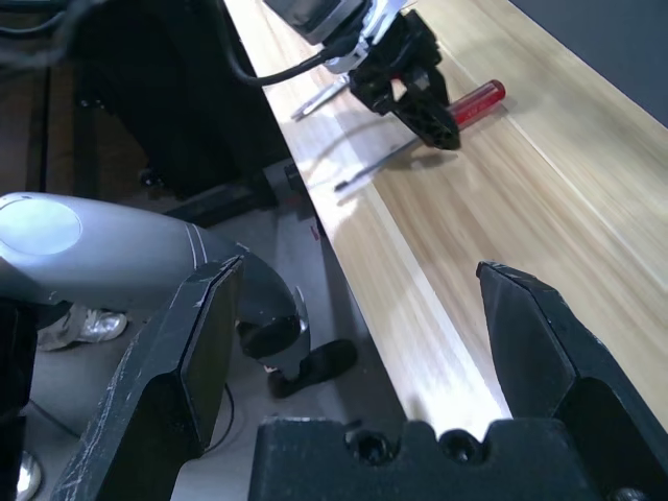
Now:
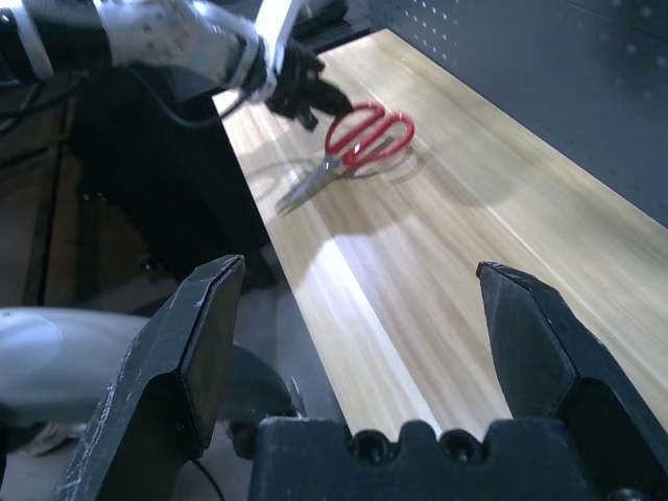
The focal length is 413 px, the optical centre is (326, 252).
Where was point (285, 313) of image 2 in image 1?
[286, 232]
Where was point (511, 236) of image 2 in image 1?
[529, 145]
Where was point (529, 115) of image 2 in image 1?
[560, 22]
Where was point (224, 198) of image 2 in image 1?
[229, 111]
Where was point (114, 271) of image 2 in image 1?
[114, 186]
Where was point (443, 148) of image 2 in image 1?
[465, 55]
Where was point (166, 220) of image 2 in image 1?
[168, 133]
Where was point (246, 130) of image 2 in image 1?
[258, 29]
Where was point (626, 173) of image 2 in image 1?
[656, 84]
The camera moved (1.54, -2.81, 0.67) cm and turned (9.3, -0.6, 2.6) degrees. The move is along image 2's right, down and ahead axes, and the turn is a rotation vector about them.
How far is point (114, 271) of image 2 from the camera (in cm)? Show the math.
In image 1: (114, 186)
Lens distortion: small
With the camera's turn undone = (114, 186) rotated by (-9.3, 0.6, -2.6) degrees = (120, 263)
Shift in y = 263 - 271 = -8 px, too small to triangulate
Estimated depth ≈ 128.0 cm
